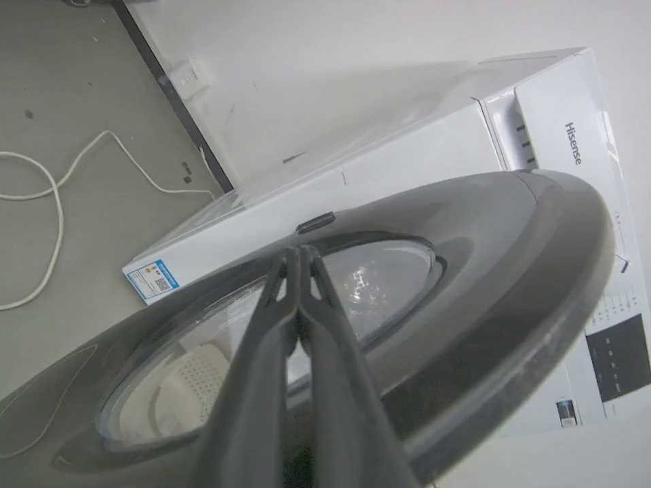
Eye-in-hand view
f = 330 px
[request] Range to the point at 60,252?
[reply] I'd estimate 60.0 cm.
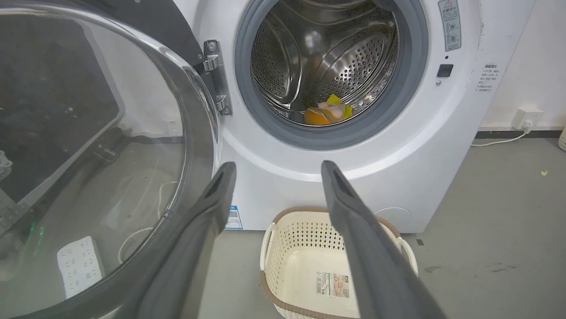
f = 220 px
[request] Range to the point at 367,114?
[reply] I'd estimate 47.2 cm.
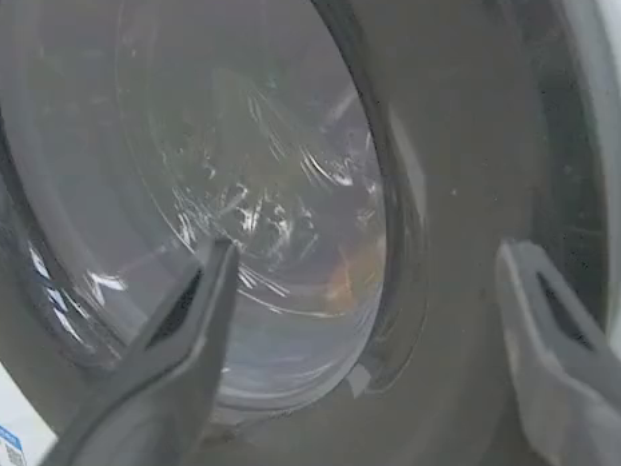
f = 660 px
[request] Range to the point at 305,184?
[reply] I'd estimate 34.5 cm.
